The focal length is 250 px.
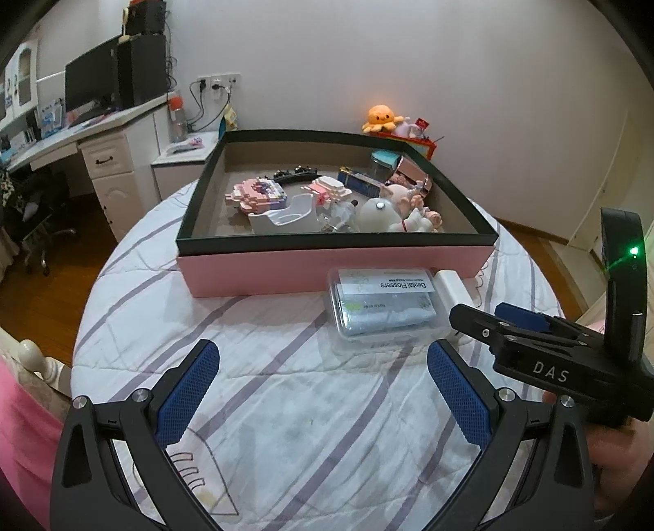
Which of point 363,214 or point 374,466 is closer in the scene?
point 374,466

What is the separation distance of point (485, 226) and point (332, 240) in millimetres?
169

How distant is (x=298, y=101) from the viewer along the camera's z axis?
1.11 metres

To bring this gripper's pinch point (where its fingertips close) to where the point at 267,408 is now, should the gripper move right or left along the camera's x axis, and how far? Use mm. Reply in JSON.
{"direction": "left", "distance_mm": 32}

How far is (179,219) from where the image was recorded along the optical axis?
9.58 inches

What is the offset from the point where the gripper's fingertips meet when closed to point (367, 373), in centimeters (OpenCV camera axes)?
(3.2, 3.6, 2.9)

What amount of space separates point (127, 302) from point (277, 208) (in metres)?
0.17

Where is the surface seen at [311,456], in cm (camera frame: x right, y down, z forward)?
(-0.5, 10.9, 11.7)

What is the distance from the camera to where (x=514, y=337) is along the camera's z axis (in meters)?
0.10

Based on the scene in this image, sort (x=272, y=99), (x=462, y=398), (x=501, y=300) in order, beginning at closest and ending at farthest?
(x=462, y=398)
(x=501, y=300)
(x=272, y=99)

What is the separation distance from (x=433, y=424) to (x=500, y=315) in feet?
0.40

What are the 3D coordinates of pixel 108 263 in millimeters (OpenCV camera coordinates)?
(-219, -6, 191)

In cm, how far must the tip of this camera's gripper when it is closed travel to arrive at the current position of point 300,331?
4.8

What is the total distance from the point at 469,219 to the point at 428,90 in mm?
1311

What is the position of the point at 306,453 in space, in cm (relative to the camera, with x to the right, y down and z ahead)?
(-0.9, 10.7, 11.8)

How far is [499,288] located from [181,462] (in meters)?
0.32

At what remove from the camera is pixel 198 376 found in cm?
8.5

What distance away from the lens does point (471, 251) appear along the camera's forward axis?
0.20m

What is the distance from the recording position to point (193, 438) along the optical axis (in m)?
0.11

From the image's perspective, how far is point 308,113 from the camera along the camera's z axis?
1.17 metres

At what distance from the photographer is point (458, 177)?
145.2 centimetres

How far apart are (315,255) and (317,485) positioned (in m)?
0.15

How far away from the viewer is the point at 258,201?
0.758ft

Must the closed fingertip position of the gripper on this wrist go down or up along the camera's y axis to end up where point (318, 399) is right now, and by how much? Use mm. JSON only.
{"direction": "down", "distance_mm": 47}

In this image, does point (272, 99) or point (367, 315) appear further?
point (272, 99)

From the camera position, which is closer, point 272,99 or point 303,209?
point 303,209

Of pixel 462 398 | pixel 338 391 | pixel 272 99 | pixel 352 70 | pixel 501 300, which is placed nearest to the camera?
pixel 462 398
